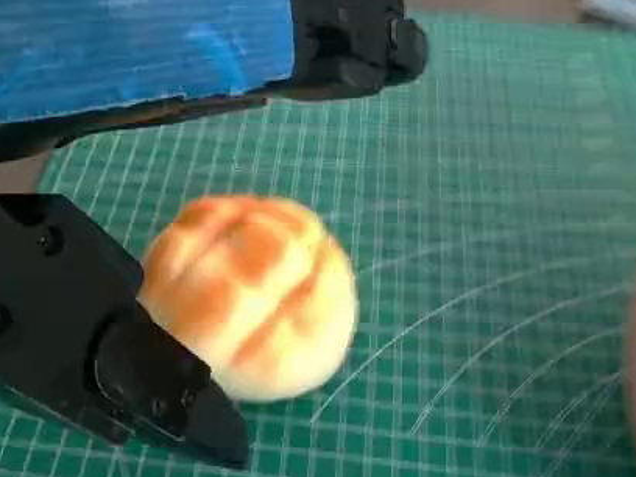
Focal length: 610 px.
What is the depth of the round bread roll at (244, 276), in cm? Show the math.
Real span ≈ 7.8 cm
Edges: (181, 213), (336, 369)
Span in pixels = √((336 − 181)² + (369 − 213)²) = 220 px
Depth = focal length × real span / span in pixels = 610 × 7.8 / 220 = 21.6 cm
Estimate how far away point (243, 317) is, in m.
0.197
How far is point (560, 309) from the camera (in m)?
0.244
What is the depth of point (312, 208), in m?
0.270
